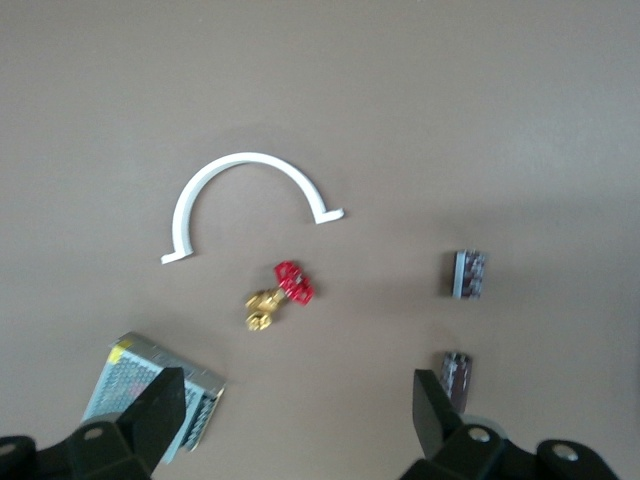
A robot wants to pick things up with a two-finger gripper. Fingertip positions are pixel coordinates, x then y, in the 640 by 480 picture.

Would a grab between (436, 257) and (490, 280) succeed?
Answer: Yes

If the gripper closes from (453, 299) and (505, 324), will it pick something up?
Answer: No

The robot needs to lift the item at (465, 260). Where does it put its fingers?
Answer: [[440, 270], [486, 272]]

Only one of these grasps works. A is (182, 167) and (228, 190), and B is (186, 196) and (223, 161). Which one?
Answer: A

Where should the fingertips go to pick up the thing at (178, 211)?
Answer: [[229, 147], [237, 175]]

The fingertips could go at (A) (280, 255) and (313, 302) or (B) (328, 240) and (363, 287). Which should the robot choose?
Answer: A

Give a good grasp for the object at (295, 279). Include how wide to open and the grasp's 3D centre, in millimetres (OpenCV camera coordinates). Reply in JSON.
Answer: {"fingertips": [[280, 247], [308, 315]], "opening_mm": 79, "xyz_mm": [-31, 40, 415]}

